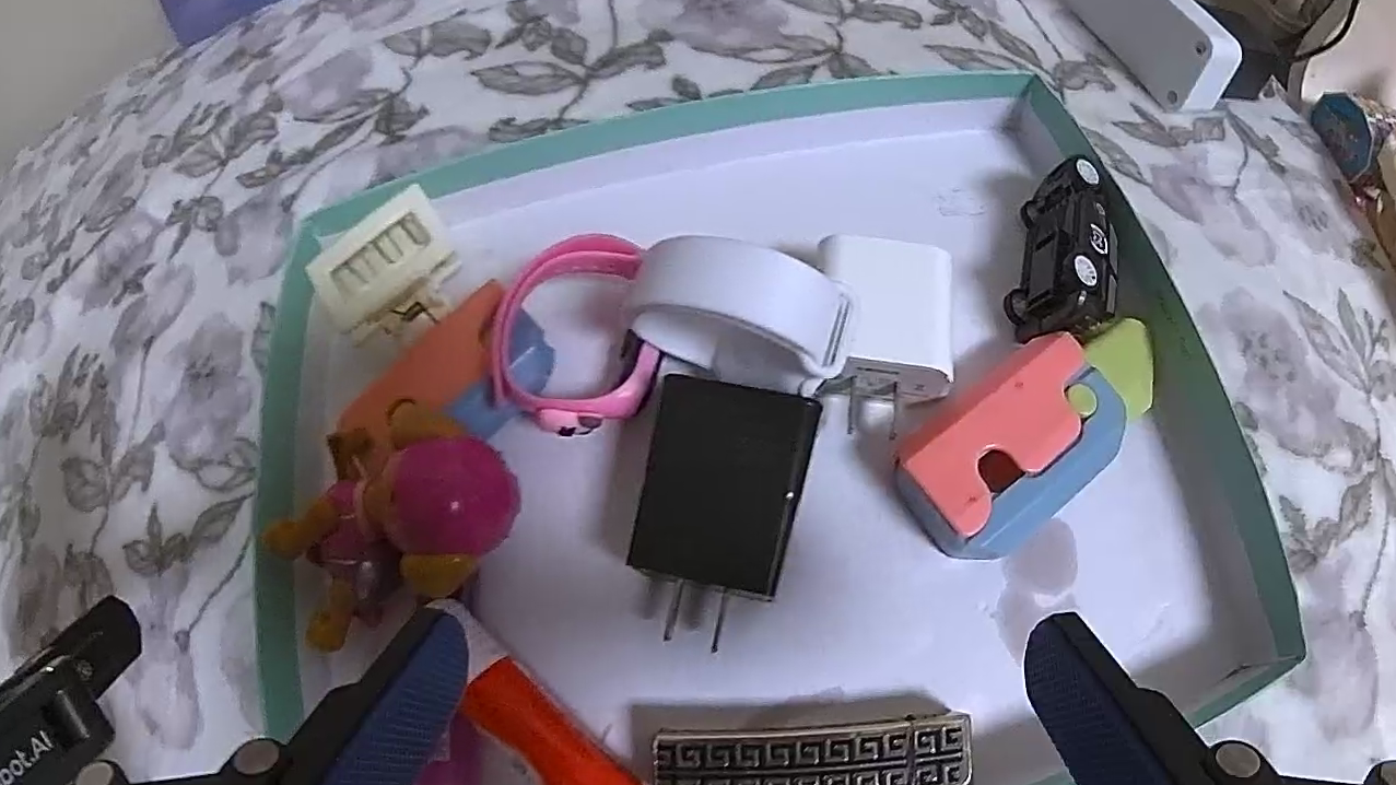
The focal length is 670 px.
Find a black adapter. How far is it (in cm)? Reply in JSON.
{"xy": [724, 484], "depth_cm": 16.1}
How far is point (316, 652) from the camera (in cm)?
16.9
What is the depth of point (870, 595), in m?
0.177
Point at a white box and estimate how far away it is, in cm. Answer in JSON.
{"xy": [1150, 14], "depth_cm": 23.8}
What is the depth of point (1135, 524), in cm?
17.9
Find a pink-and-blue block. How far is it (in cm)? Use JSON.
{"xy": [1013, 446], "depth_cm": 17.0}
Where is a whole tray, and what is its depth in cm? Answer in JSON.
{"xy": [281, 479], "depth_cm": 17.7}
